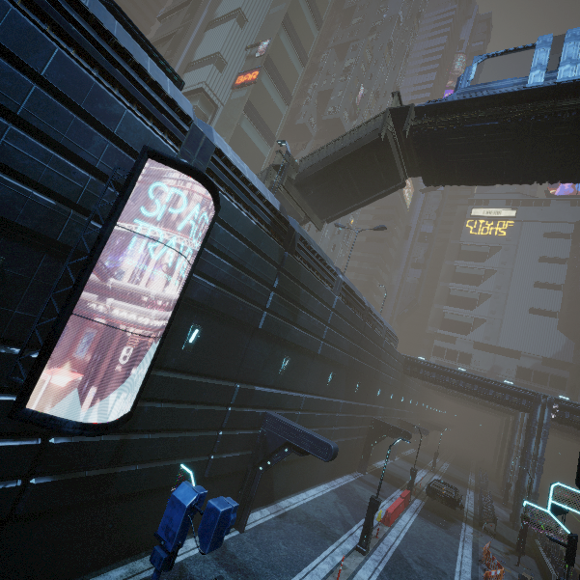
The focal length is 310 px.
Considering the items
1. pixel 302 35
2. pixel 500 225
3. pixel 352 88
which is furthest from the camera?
pixel 500 225

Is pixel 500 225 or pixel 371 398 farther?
pixel 500 225

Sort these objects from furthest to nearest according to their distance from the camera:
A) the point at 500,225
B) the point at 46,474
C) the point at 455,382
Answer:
the point at 500,225 → the point at 455,382 → the point at 46,474

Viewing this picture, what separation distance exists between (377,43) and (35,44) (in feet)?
198

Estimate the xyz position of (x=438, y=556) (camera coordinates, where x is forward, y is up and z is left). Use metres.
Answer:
(17.18, -14.97, -8.35)

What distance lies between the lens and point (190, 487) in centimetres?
478

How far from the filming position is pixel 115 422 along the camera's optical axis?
24.0 ft

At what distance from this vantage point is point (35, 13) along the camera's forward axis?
6.40 meters

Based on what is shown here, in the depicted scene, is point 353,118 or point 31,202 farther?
point 353,118

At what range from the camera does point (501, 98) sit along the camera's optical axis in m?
13.4

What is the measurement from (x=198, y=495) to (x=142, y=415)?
540 cm

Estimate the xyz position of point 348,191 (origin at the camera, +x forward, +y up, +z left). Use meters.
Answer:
(20.02, 6.37, -3.81)

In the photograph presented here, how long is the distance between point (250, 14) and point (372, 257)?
46952 millimetres

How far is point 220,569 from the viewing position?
10.7 meters

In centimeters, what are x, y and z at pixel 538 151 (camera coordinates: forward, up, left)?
(1423, 642, -1146)

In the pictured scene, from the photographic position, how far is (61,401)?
24.2ft

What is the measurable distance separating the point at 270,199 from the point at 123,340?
7.98 m

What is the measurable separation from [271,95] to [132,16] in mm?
69925

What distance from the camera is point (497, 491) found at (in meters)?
40.8

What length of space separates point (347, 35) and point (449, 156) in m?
51.9

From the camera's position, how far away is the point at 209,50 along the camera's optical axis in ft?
108

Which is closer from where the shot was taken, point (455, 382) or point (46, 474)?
point (46, 474)

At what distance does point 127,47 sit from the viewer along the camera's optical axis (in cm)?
779
